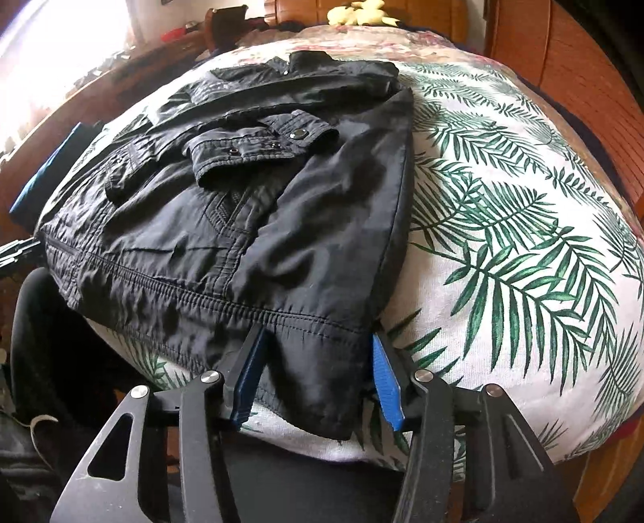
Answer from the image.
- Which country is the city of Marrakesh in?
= Morocco
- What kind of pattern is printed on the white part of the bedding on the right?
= Green palm or fern leaves
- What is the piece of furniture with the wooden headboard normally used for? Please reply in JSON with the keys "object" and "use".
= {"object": "bed", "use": "sleeping and resting"}
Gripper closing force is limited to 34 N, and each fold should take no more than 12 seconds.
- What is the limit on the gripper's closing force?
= 34 N
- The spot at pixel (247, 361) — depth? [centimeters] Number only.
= 8.4
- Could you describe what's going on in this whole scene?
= A dark garment with a buttoned flap pocket is spread out on a bed with a wooden headboard. Black gripper jaws with blue pads reach in from the bottom edge, and a small yellow item sits at the far end of the bed. Bright light comes in from the upper left.
